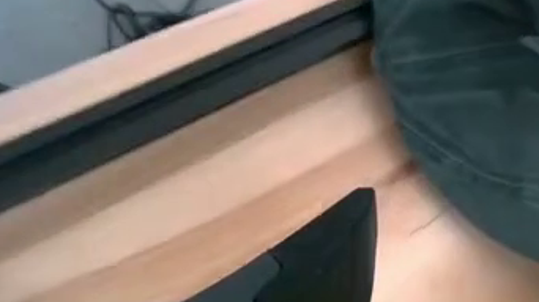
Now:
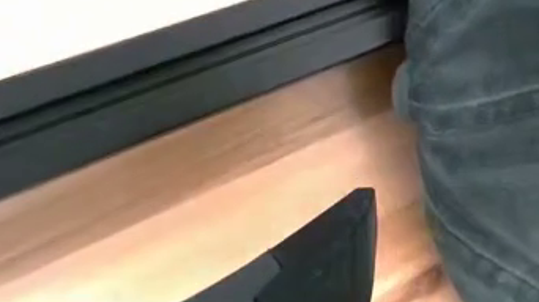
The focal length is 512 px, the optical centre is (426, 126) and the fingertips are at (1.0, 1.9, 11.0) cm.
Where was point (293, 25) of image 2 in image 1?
[301, 37]
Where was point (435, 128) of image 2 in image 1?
[394, 76]
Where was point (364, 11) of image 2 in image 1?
[348, 22]
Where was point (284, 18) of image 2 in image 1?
[293, 34]
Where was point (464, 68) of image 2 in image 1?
[404, 42]
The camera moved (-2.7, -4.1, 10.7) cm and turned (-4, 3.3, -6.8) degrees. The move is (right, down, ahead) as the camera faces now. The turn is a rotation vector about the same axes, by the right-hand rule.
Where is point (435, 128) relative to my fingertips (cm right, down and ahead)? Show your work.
Match in image 1: (394, 76)
Lens distortion: small
Corrected for the turn = (394, 76) rotated by (4, -3.3, 6.8) degrees = (372, 34)
Parallax in y = 34 − 128 = -94 px
Pixels from centre = 34 − 126 = -92 px
Depth = (focal length × move down − pixels from centre × move ahead) ÷ parallax = (512 × (-4.1) − (-92) × 10.7) ÷ (-94) = (-2099.2 − (-984.4)) ÷ (-94) = -1114.8 ÷ (-94) = 11.9 cm
Right of the camera = (x − centre x) × depth ÷ focal length = (435 − 426) × 11.9 ÷ 512 = 0.2 cm
Down from the camera = (y − centre y) × depth ÷ focal length = (128 − 126) × 11.9 ÷ 512 = 0.0 cm
Offset = (right, down, depth) − fingertips = (0.2, 0.0, 11.9) − (1.0, 1.9, 11.0) = (-0.8, -1.9, 0.9) cm
If I closed now, would that point be between the fingertips? no
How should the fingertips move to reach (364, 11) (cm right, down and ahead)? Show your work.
Match in image 1: (348, 22)
Lens distortion: small
Corrected for the turn = (348, 22) rotated by (4, -3.3, 6.8) degrees = (331, -28)
Parallax in y = -28 − 11 = -39 px
Pixels from centre = -28 − 126 = -154 px
Depth = (focal length × move down − pixels from centre × move ahead) ÷ parallax = (512 × (-4.1) − (-154) × 10.7) ÷ (-39) = (-2099.2 − (-1647.8)) ÷ (-39) = -451.4 ÷ (-39) = 11.6 cm
Right of the camera = (x − centre x) × depth ÷ focal length = (364 − 426) × 11.6 ÷ 512 = -1.4 cm
Down from the camera = (y − centre y) × depth ÷ focal length = (11 − 126) × 11.6 ÷ 512 = -2.6 cm
Offset = (right, down, depth) − fingertips = (-1.4, -2.6, 11.6) − (1.0, 1.9, 11.0) = (-2.4, -4.5, 0.6) cm
If I closed now, would that point be between the fingertips? no
